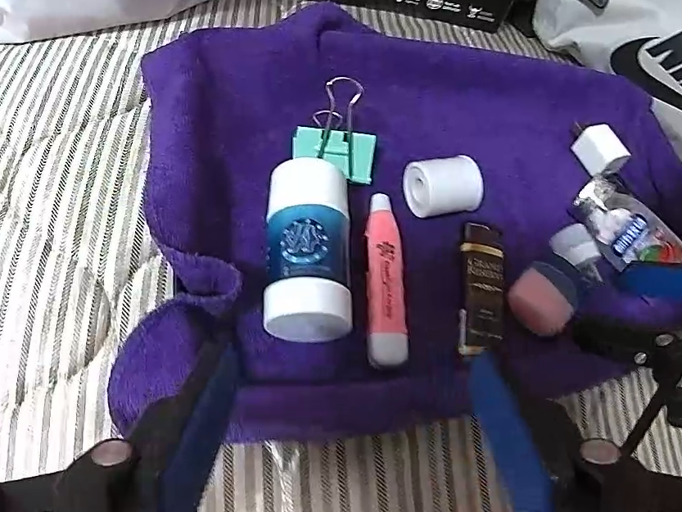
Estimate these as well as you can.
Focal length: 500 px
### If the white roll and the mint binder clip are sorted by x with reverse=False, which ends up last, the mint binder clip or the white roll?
the white roll

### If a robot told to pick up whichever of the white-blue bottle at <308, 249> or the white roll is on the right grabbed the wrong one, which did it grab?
the white-blue bottle

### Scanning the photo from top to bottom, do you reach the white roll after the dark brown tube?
no

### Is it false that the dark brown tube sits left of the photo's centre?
yes

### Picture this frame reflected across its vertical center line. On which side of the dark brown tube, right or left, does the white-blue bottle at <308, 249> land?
right

